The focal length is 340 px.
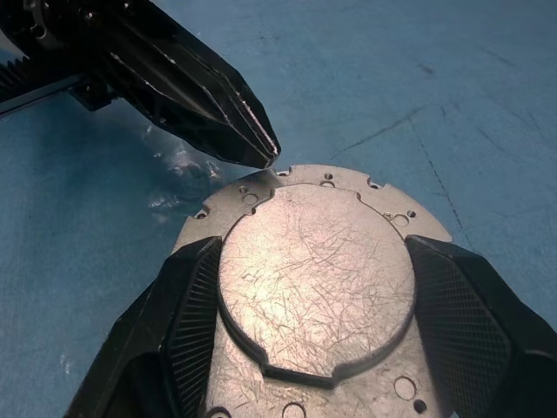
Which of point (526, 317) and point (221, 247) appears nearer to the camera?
point (526, 317)

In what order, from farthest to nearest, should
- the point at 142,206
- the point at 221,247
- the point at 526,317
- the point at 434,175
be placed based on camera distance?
the point at 434,175
the point at 142,206
the point at 221,247
the point at 526,317

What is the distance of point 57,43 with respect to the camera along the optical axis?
11.6 centimetres

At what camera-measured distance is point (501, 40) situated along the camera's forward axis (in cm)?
26.0

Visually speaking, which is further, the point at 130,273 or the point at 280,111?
the point at 280,111

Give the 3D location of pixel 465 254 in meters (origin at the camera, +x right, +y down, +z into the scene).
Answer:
(0.046, 0.011, 0.083)

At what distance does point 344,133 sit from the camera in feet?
0.639

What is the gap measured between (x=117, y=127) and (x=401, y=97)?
169 millimetres

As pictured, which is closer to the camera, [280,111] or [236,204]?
[236,204]

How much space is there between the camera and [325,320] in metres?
0.087

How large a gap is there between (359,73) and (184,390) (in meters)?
0.217

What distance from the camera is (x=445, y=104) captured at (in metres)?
0.213

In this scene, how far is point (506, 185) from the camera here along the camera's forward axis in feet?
0.587

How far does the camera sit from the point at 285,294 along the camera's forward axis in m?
0.091

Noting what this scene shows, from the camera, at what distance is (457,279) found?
7.7cm

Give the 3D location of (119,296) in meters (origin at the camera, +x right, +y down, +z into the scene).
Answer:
(-0.059, 0.033, 0.132)

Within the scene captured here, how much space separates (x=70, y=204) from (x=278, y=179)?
0.325ft

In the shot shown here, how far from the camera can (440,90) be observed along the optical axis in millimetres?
221

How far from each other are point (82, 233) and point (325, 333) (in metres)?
0.115

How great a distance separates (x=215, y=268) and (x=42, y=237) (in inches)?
3.76

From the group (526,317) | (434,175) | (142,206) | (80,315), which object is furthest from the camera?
(434,175)

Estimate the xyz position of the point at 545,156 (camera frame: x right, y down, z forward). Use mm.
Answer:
(153, -31, 192)

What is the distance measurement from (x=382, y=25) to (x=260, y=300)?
0.256 meters
